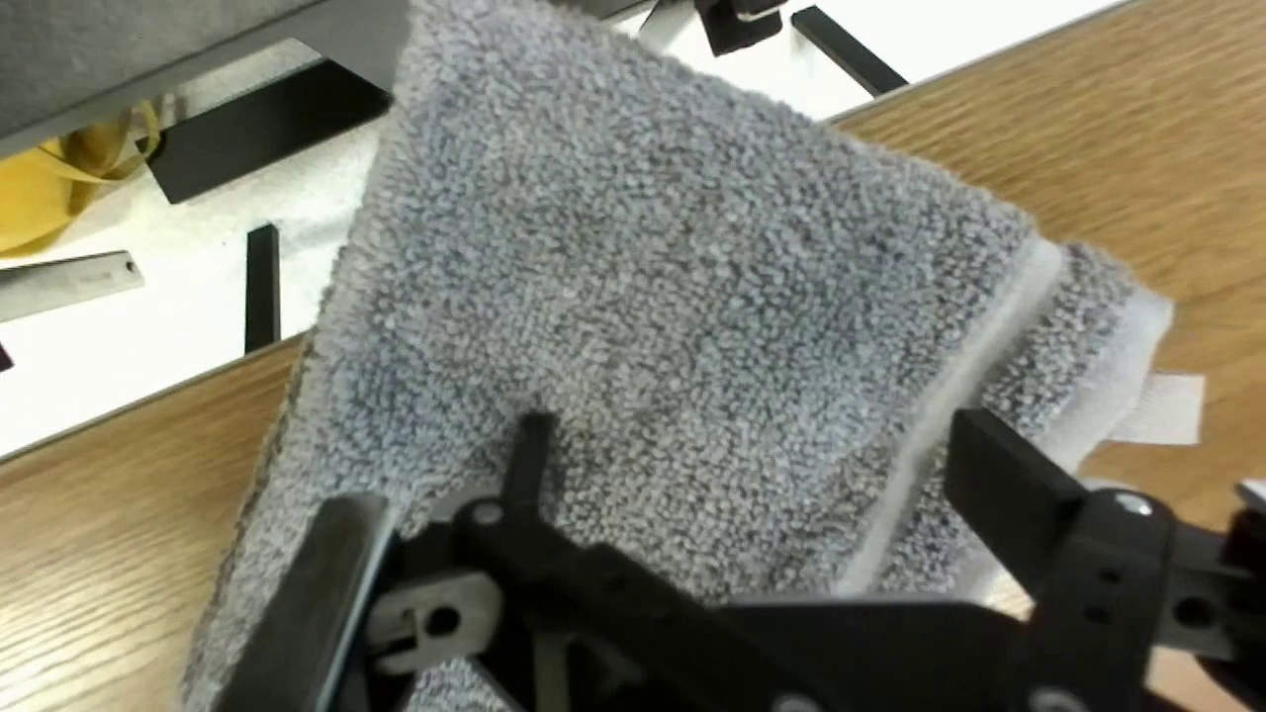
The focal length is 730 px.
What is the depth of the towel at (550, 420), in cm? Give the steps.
Real size ~ 15.2 cm
Opposite edges: (309, 336), (961, 563)
Size in pixels = sqrt((961 - 309)**2 + (563 - 336)**2) = 690 px
Distance = focal length * real size / size in pixels = 730 * 15.2 / 690 = 16.1 cm
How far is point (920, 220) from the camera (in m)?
0.149
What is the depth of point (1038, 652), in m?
0.078
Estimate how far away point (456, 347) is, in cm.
15.1
